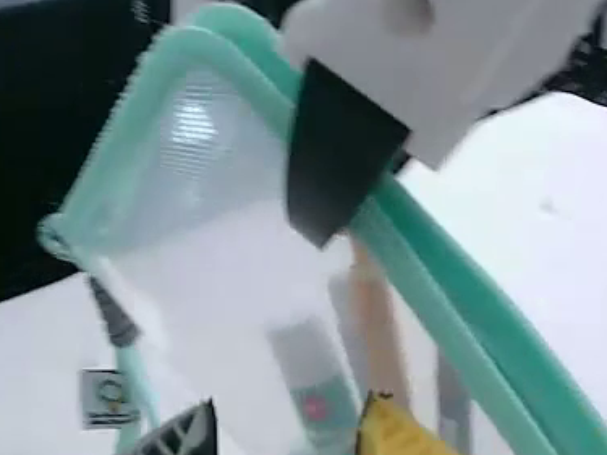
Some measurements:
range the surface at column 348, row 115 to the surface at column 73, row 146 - 67.3 cm.
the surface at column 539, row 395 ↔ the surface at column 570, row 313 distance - 30.8 cm.
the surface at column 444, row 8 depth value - 12.7 cm.
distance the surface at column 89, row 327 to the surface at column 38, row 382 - 5.2 cm.
